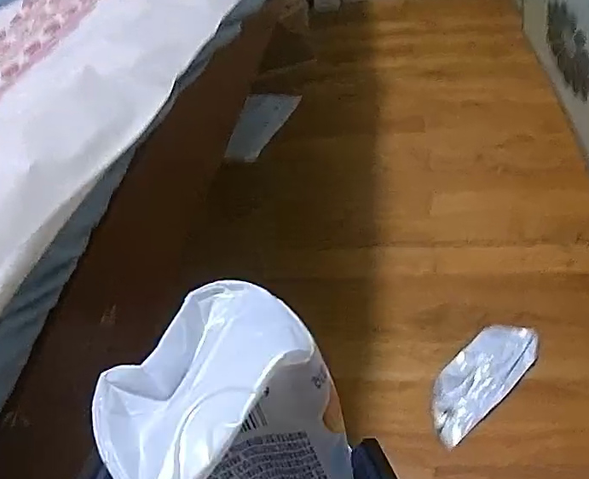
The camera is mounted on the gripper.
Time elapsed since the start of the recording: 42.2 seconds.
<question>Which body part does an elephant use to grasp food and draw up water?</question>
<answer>An elephant uses its trunk to grasp food and draw up water.</answer>
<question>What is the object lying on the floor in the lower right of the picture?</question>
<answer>It is a crumpled, shiny, silvery piece of what appears to be a wrapper or packet.</answer>
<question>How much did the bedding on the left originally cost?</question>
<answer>The price of the bedding cannot be determined from the photo.</answer>
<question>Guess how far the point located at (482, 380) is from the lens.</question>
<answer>69.8cm</answer>
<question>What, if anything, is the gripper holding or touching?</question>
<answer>The gripper appears to be holding a crumpled white package with a barcode and printed text on it.</answer>
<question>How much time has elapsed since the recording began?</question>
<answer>A total of 42.2 seconds has elapsed since the recording began.</answer>
